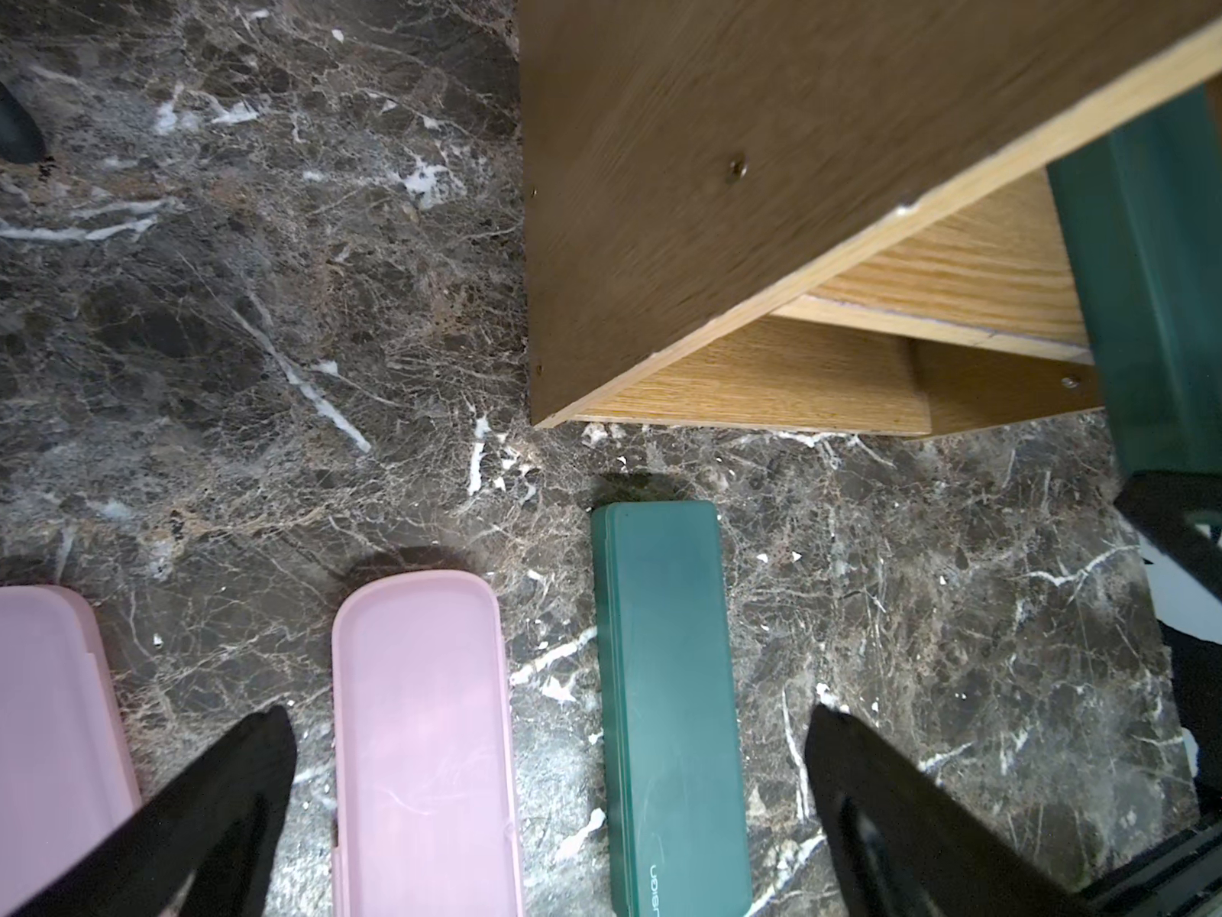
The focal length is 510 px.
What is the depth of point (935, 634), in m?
0.380
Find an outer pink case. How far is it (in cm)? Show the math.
Location: (427, 854)
Opposite edges: (336, 744), (510, 743)
Apparent size = sqrt((510 - 336)**2 + (744 - 743)**2) = 174 px
Real size ~ 7.4 cm
Distance = focal length * real size / apparent size = 510 * 7.4 / 174 = 21.7 cm
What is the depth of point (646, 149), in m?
0.181
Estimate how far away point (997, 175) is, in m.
0.088
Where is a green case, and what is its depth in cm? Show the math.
Location: (671, 733)
Opposite edges: (603, 714), (734, 707)
Apparent size = sqrt((734 - 603)**2 + (714 - 707)**2) = 131 px
Real size ~ 7.1 cm
Distance = focal length * real size / apparent size = 510 * 7.1 / 131 = 27.6 cm
